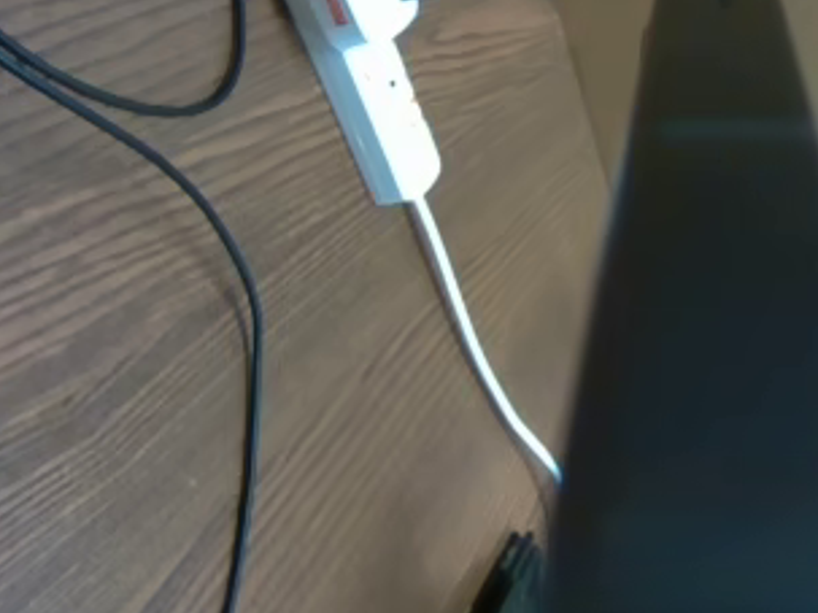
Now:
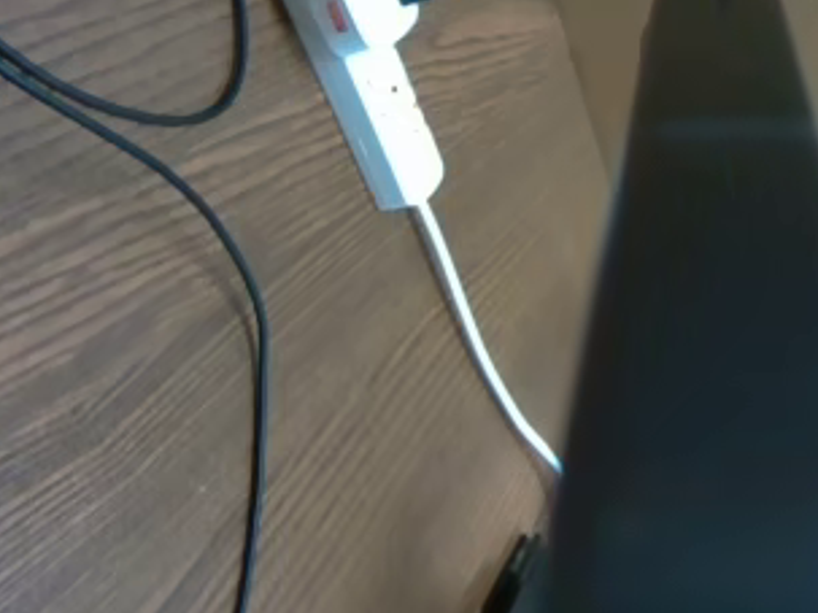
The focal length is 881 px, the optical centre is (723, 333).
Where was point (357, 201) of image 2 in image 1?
[354, 195]
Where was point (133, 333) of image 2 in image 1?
[126, 324]
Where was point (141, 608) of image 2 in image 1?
[130, 601]
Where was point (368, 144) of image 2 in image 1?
[365, 138]
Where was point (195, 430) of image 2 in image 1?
[187, 423]
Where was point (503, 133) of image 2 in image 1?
[501, 129]
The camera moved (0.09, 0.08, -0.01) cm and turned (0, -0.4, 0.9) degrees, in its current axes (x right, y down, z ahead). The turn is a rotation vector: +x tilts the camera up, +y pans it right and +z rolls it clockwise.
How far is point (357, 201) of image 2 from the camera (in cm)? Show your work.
Match in image 1: (354, 195)
Lens distortion: small
Without the rotation = (354, 195) rotated by (0, 0.4, -0.9) degrees = (359, 201)
Shift in x = 359 - 357 = 2 px, too small to triangulate
Estimated depth ≈ 55.9 cm
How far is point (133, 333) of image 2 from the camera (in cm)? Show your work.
Match in image 1: (126, 324)
Lens distortion: small
Without the rotation = (126, 324) rotated by (0, 0.4, -0.9) degrees = (135, 333)
Shift in x = 135 - 133 = 2 px, too small to triangulate
Estimated depth ≈ 39.9 cm
